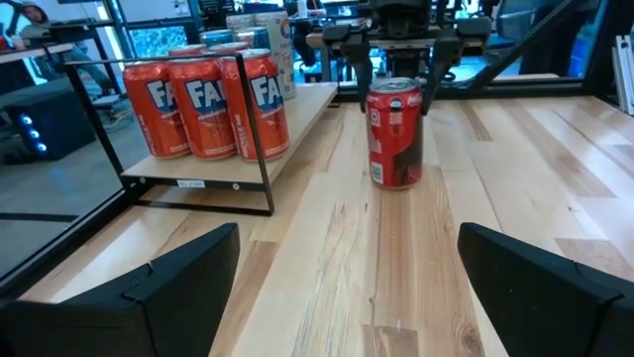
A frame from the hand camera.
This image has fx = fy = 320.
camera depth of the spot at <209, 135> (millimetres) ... 397
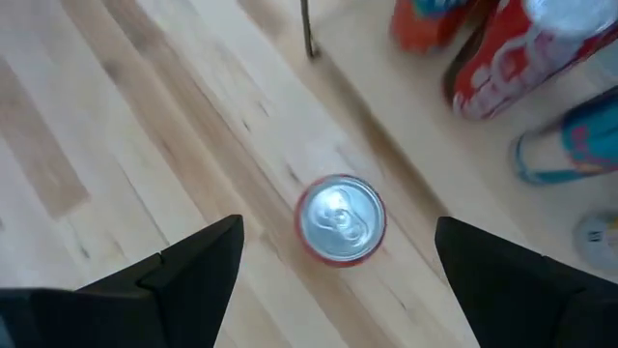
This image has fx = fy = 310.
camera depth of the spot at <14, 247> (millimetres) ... 329
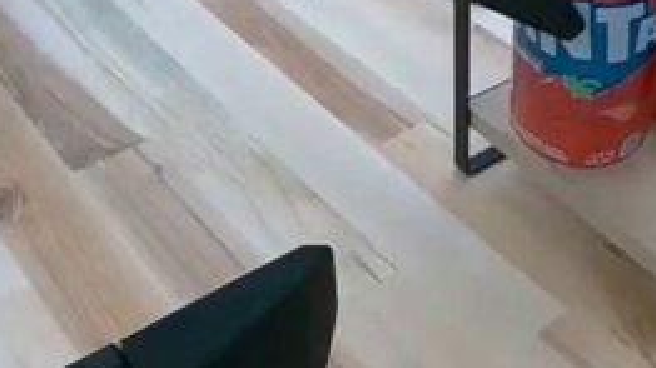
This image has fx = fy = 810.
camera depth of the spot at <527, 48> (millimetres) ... 325
